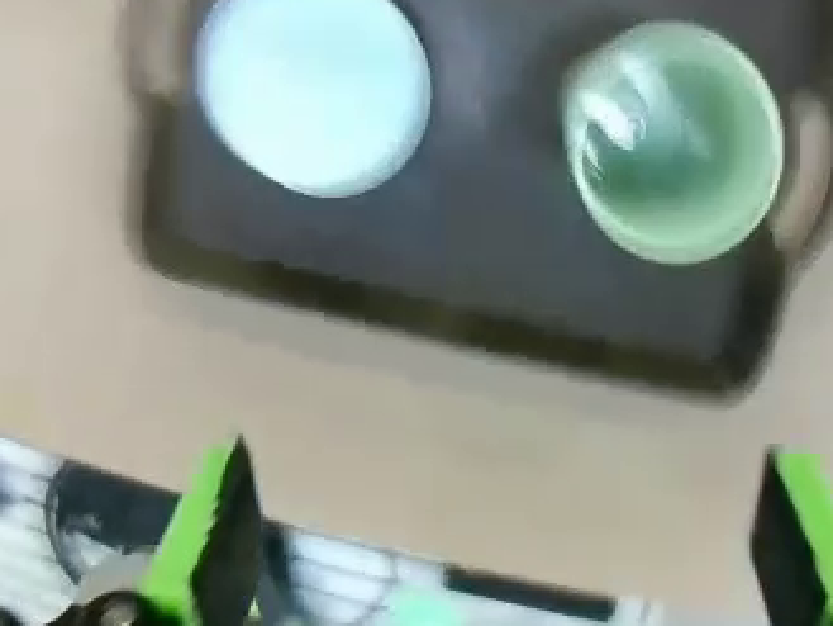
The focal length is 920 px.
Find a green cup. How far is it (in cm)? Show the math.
Position in the image: (707, 148)
Edge pixels: (623, 36), (729, 249)
Apparent size = √((729 − 623)² + (249 − 36)²) = 238 px
Real size ≈ 9.9 cm
Depth = focal length × real size / apparent size = 920 × 9.9 / 238 = 38.3 cm
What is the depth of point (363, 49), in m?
0.464
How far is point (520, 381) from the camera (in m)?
0.563
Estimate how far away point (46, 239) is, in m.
0.545
